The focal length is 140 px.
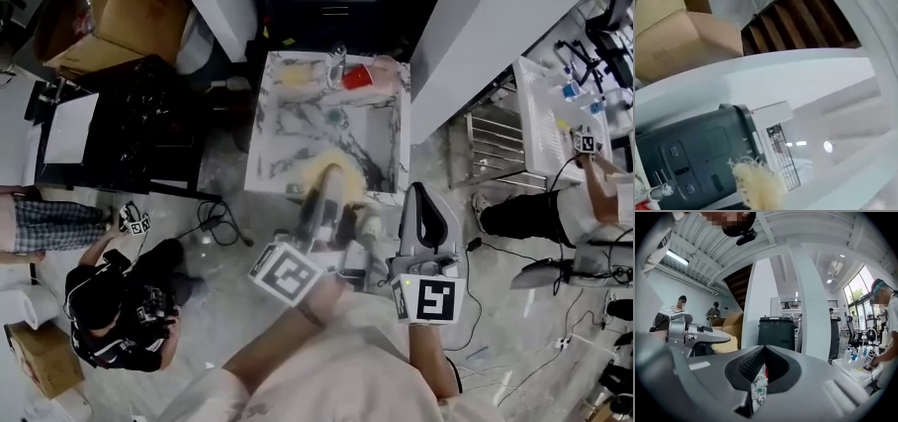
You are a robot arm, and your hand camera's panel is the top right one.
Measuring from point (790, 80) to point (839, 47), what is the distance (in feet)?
3.138

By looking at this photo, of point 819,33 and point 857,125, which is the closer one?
point 819,33

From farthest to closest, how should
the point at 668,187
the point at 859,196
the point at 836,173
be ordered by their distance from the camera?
1. the point at 836,173
2. the point at 859,196
3. the point at 668,187

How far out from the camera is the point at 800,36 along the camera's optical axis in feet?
7.031

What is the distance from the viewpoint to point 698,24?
2.311 feet

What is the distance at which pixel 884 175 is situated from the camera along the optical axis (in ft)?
2.348

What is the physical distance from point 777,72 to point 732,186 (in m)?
0.883

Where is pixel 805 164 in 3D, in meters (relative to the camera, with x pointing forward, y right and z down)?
(6.169, 1.927, 2.818)

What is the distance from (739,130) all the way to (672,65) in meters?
0.637

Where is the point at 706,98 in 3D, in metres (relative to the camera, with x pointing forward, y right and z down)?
(1.029, -0.452, -0.067)

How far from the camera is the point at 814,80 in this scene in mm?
1671

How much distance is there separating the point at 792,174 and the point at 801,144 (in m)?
1.516

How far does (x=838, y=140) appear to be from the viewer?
614.3 cm

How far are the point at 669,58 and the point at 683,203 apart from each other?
2.997 feet

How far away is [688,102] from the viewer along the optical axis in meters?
0.966

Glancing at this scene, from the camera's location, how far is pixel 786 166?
611.4cm

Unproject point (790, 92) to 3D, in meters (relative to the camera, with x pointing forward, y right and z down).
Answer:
(1.896, 0.319, -0.171)

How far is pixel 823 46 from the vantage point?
1884 mm

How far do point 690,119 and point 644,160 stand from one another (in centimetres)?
37.9

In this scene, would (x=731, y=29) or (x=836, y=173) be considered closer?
(x=731, y=29)

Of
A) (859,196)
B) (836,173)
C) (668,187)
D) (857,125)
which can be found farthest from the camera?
(857,125)

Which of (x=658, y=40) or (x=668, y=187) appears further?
(x=658, y=40)

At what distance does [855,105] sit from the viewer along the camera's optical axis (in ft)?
17.687
